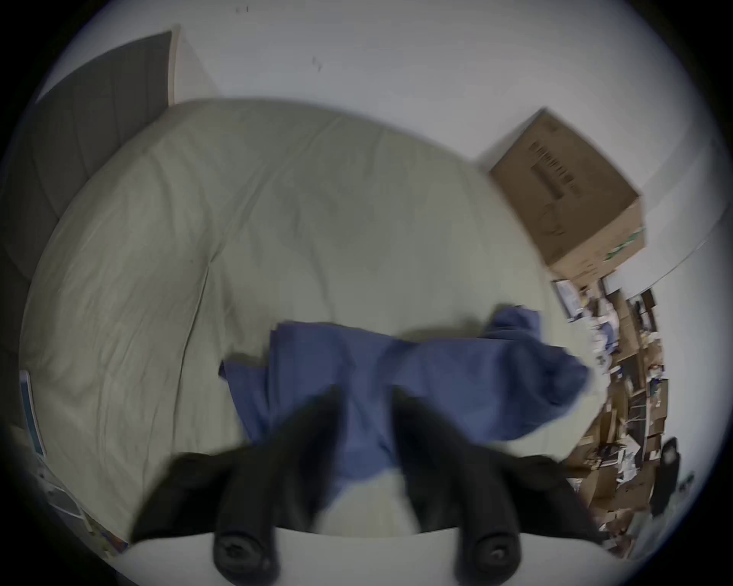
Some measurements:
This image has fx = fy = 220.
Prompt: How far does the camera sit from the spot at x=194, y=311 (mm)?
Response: Maybe 193 millimetres.

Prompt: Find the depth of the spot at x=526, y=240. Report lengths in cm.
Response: About 62.3 centimetres.

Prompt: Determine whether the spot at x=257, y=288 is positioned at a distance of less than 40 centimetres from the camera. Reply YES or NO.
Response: YES

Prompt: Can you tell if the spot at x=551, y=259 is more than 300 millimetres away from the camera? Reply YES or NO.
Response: YES

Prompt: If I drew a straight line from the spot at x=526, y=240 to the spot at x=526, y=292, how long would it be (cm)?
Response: Close to 30.0 centimetres.

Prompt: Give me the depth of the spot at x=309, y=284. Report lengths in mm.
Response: I'd say 259 millimetres.

